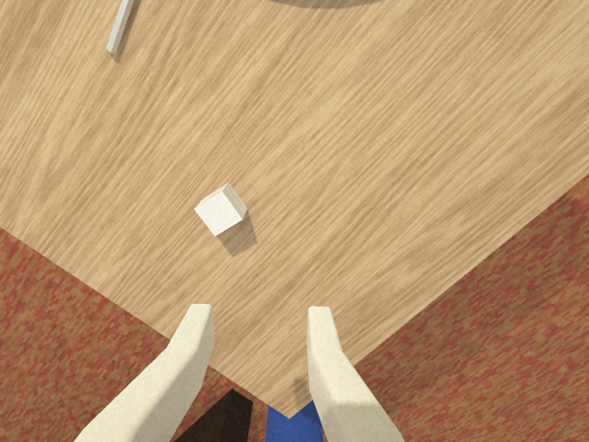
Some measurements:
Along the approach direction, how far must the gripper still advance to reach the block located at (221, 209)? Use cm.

10.3 centimetres

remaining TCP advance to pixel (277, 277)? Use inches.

4.9 inches

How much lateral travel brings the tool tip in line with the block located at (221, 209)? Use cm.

left: 3.4 centimetres

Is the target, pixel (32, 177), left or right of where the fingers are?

left

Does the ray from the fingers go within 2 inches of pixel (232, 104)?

no

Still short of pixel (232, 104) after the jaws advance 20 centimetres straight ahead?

no

